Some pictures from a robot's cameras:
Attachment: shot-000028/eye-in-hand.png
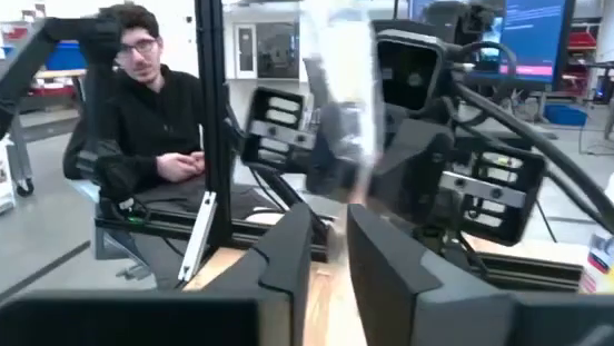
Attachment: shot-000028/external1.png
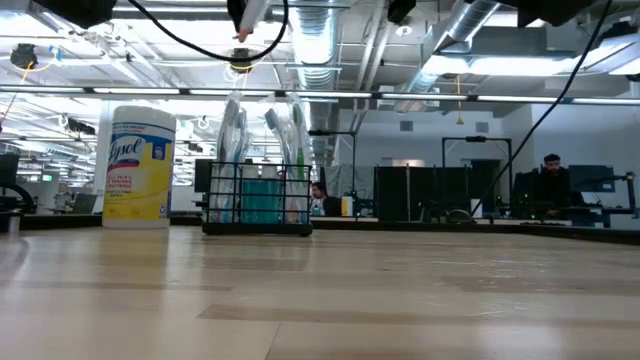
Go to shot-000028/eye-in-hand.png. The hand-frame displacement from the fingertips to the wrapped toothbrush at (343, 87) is 0.009 m right, 0.031 m up and 0.046 m forward.
